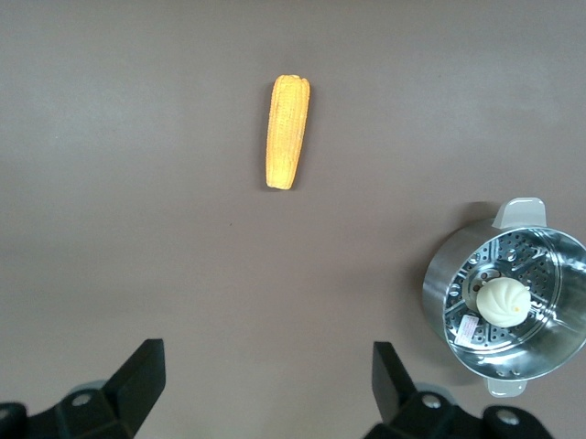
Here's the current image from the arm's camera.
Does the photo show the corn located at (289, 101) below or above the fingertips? above
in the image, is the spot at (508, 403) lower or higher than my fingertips lower
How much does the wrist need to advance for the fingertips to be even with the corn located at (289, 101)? 0.329 metres
